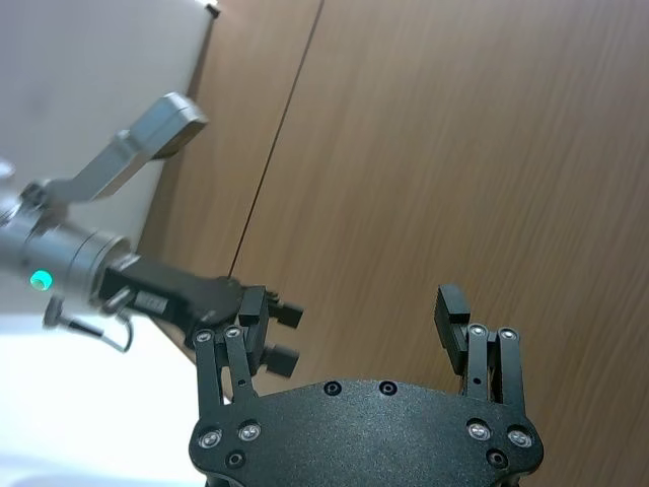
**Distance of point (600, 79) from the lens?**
That's 0.374 m.

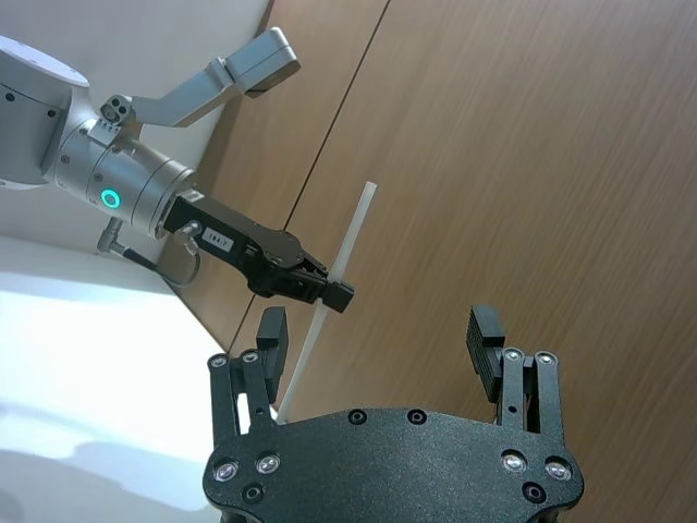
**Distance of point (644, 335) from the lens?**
That's 0.355 m.

